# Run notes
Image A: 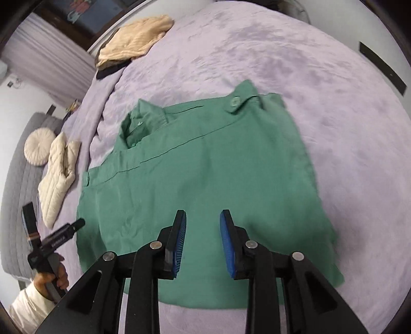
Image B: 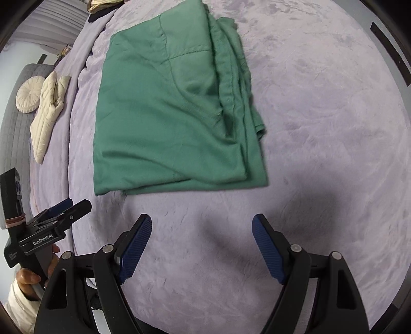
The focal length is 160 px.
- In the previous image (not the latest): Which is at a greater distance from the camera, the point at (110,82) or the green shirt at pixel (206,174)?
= point at (110,82)
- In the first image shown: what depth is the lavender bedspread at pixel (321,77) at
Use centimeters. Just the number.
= 16.2
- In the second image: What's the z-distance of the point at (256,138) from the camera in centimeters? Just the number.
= 14.6
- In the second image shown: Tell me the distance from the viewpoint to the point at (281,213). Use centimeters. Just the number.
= 13.9
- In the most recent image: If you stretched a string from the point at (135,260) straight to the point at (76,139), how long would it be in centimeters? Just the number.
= 43.9
